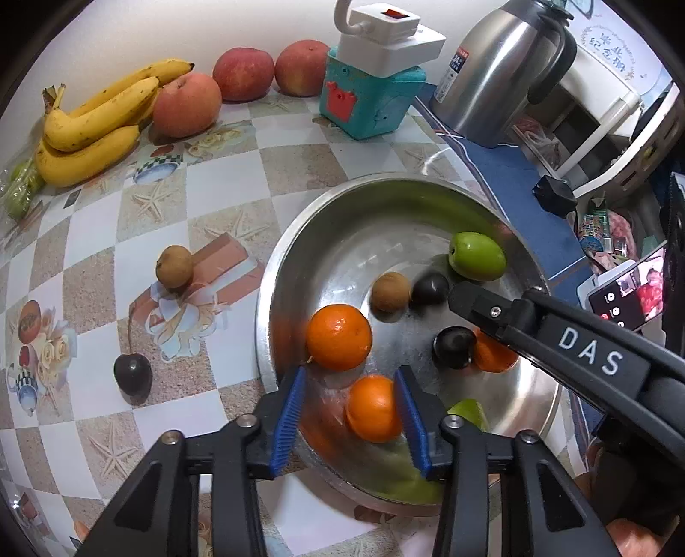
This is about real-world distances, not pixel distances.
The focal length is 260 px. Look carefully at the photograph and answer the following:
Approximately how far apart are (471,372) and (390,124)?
246mm

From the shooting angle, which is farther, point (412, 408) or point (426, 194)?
point (426, 194)

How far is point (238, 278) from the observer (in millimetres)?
157

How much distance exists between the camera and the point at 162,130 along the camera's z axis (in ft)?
0.534

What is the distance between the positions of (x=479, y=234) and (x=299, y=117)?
8.31 inches

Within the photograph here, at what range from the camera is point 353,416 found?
0.119 m

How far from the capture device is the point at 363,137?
0.732 ft

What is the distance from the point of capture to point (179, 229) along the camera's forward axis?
0.157 meters

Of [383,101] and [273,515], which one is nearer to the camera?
[273,515]

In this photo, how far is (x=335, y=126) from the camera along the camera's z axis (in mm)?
227

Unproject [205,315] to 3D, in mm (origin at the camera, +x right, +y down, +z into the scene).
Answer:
(-87, 8, 146)

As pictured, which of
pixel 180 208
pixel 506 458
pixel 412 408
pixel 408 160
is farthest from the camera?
pixel 408 160

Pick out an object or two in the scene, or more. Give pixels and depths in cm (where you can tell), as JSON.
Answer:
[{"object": "steel kettle", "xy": [505, 73]}, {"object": "steel bowl", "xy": [274, 300], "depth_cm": 12.9}, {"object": "cherry", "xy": [133, 375], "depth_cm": 10.8}, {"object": "small orange", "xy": [373, 409], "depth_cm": 11.4}, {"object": "longan", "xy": [174, 267], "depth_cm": 12.9}, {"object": "teal box", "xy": [368, 101], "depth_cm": 18.0}]

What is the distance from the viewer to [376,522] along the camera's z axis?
12.5cm

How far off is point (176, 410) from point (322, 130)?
0.266 metres

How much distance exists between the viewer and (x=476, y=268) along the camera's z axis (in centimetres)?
17.5

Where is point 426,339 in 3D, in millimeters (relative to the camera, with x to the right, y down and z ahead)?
(54, 26, 173)
